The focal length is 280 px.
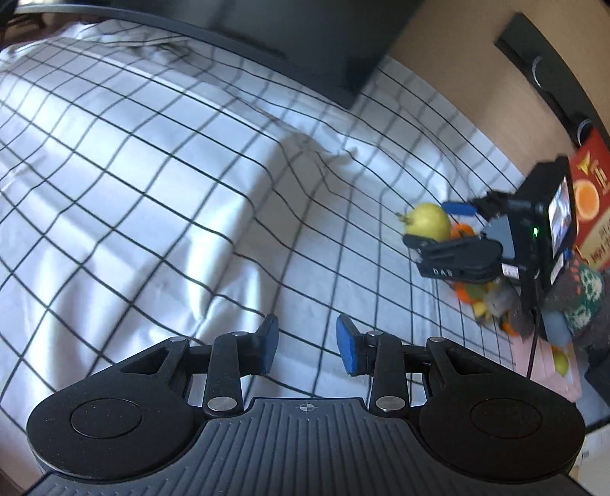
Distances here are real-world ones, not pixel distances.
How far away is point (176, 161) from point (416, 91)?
14.77 inches

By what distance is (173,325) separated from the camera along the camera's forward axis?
6.32 inches

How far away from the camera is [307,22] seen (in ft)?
0.774

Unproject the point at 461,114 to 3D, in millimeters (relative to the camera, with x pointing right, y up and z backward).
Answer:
(256, 226, -379)

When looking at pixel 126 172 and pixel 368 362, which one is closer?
pixel 368 362

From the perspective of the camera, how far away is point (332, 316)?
23.1 centimetres

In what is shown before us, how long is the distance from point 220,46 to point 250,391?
0.352m

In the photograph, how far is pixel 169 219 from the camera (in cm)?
19.5

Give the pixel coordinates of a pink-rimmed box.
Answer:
(549, 366)

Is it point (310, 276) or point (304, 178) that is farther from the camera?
point (304, 178)

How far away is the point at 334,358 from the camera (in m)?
0.208

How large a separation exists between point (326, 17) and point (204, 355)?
1.062ft

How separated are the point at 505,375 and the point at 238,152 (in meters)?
0.242

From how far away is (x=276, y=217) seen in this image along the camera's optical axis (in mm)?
252

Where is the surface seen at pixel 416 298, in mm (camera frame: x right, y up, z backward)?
(123, -52, -297)

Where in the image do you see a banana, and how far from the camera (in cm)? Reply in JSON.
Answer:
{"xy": [481, 305], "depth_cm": 31.6}

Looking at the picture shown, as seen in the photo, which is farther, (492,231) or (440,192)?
(440,192)

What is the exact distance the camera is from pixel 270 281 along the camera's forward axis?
0.716 feet

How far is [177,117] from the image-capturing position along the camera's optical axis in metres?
0.226

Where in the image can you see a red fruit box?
(591, 198)
